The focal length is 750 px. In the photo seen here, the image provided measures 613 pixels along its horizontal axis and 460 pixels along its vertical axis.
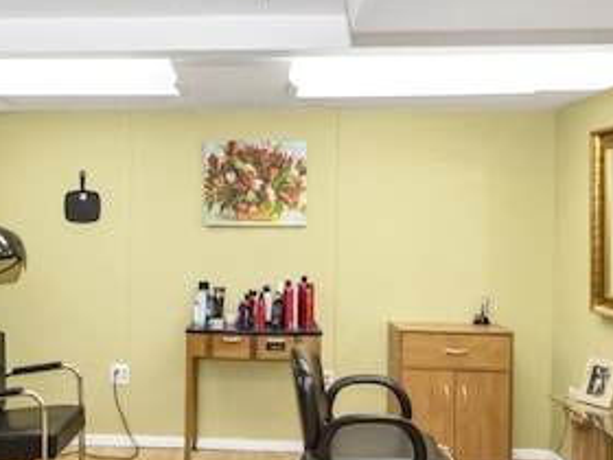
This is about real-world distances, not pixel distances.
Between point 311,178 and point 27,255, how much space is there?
1827 mm

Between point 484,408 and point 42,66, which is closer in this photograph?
point 42,66

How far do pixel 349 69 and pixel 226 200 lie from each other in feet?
5.46

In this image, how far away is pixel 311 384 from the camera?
2.83m

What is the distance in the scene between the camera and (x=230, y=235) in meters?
4.61

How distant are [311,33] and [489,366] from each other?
93.6 inches

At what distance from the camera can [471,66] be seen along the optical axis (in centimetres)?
318

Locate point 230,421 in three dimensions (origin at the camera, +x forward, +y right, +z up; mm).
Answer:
(4637, -474, -1175)

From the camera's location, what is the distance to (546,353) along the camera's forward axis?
4781 millimetres

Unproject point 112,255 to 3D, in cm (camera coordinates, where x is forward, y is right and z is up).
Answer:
(454, -120, -16)

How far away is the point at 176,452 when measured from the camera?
179 inches

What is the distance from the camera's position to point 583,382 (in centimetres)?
401

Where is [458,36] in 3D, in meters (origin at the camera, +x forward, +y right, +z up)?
(2.74, 0.51, 0.67)

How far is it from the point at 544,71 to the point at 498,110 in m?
1.51

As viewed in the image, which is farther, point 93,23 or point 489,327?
point 489,327

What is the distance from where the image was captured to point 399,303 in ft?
15.4

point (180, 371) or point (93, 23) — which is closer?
point (93, 23)

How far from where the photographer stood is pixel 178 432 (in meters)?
4.62

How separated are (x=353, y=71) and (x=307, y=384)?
4.18 ft

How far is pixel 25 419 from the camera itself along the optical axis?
3.44 m

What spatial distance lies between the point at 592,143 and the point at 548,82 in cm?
93
